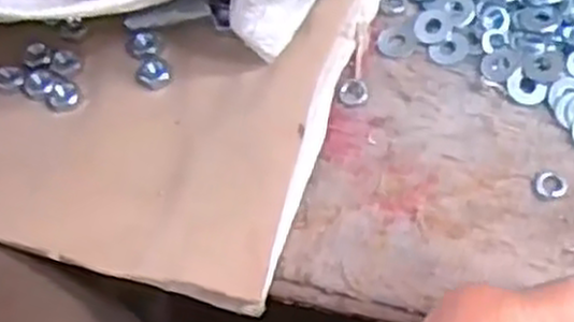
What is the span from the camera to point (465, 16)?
0.39 meters

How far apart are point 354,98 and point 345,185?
45 millimetres

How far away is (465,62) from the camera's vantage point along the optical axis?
379 mm

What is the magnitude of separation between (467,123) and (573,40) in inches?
2.56

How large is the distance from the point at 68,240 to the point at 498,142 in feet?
0.61

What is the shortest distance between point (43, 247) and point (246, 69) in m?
0.12

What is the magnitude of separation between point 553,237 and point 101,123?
0.678ft

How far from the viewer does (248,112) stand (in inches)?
14.66

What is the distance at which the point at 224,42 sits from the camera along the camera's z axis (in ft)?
1.31

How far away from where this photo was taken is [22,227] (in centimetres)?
35.9

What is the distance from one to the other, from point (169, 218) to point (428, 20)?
0.501ft

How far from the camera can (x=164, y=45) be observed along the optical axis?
403 millimetres

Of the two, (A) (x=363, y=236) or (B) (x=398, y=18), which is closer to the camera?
(A) (x=363, y=236)

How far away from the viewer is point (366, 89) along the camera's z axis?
37.9 centimetres

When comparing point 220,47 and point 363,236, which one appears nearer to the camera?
point 363,236

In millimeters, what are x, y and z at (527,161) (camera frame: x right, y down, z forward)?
(104, 0, 352)

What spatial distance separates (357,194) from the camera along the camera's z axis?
1.160ft

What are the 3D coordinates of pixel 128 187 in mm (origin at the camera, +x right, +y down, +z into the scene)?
(-67, 11, 367)

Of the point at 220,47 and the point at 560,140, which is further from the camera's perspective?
the point at 220,47

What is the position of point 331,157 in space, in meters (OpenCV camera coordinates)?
(0.020, -0.002, 0.366)

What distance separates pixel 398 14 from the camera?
40.0 cm
